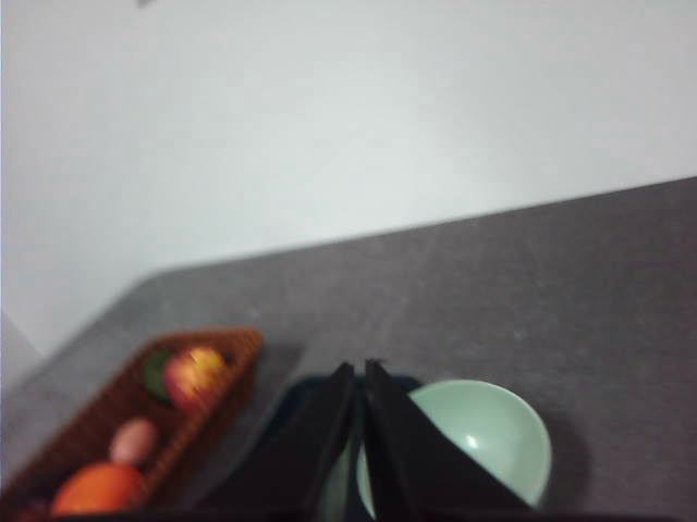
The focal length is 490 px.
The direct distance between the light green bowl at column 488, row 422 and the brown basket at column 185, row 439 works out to 0.27 metres.
